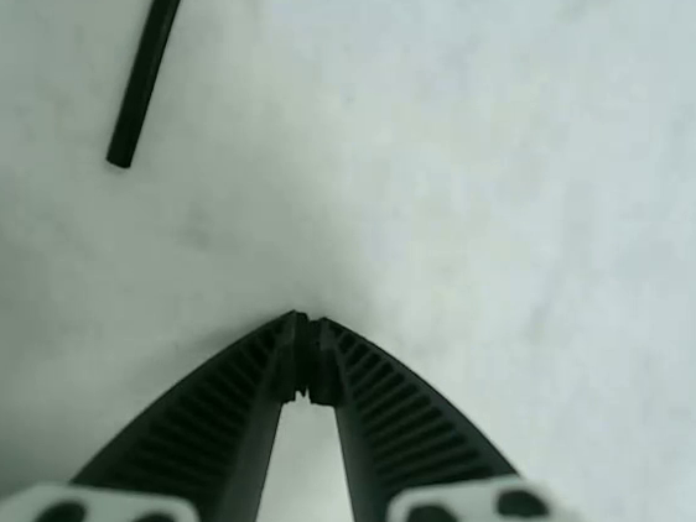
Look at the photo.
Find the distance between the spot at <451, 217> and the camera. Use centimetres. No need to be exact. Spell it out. Fourteen centimetres
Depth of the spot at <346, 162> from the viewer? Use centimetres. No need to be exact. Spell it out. Thirteen centimetres
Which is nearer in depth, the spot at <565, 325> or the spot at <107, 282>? The spot at <107, 282>
